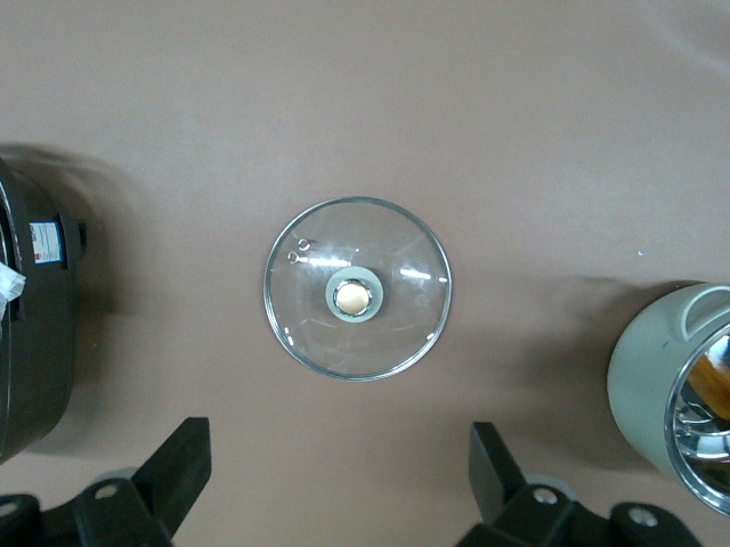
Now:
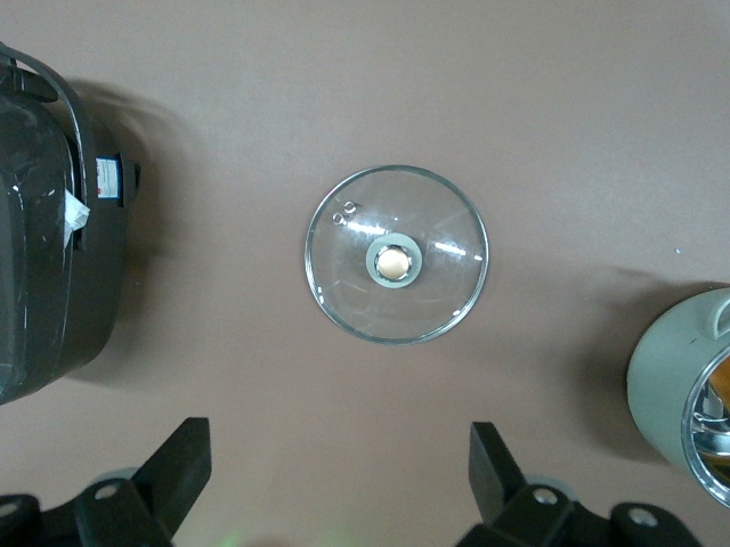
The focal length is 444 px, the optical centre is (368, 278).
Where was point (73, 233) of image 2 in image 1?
[9, 303]
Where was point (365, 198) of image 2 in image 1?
[319, 234]
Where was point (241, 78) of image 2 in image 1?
[181, 126]
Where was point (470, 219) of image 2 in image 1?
[428, 243]
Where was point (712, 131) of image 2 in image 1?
[655, 132]
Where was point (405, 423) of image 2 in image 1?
[388, 460]
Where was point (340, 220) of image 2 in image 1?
[295, 259]
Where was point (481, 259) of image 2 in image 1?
[446, 281]
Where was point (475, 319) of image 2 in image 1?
[446, 344]
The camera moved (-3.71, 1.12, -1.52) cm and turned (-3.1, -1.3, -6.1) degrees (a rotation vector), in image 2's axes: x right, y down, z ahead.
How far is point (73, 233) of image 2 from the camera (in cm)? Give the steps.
Same point in image 1: (9, 303)
Lens distortion: small
With the camera's turn undone = (9, 303) rotated by (3.1, 1.3, 6.1) degrees = (26, 242)
Disparity in x = 26 − 73 = -47 px
Pixels from centre = 26 − 368 = -342 px
Depth = (focal length × move right − pixels from centre × move ahead) / disparity = (444 × (-3.71) − (-342) × (-1.52)) / (-47) = (-1647.24 − 519.84) / (-47) = -2167.08 / (-47) = 46.1 cm
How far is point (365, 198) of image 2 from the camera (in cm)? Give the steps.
Same point in image 1: (319, 234)
Lens distortion: small
With the camera's turn undone = (319, 234) rotated by (3.1, 1.3, 6.1) degrees = (335, 205)
Disparity in x = 335 − 365 = -30 px
Pixels from centre = 335 − 368 = -33 px
Depth = (focal length × move right − pixels from centre × move ahead) / disparity = (444 × (-3.71) − (-33) × (-1.52)) / (-30) = (-1647.24 − 50.16) / (-30) = -1697.4 / (-30) = 56.6 cm
